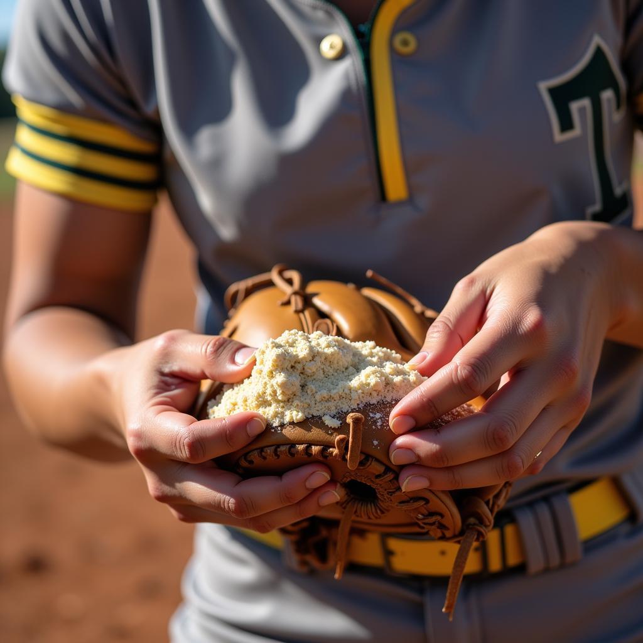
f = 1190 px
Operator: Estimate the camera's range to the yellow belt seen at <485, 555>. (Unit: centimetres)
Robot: It's about 83.1 centimetres away.
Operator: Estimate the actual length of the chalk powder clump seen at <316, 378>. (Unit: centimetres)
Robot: Approximately 12.9 centimetres.
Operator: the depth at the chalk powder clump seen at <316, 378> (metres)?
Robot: The chalk powder clump seen at <316, 378> sits about 0.734 metres away.
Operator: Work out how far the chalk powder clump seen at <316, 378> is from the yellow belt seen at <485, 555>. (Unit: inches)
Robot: I get 7.8 inches.
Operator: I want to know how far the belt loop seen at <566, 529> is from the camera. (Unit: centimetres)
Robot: I'd say 83.7 centimetres.
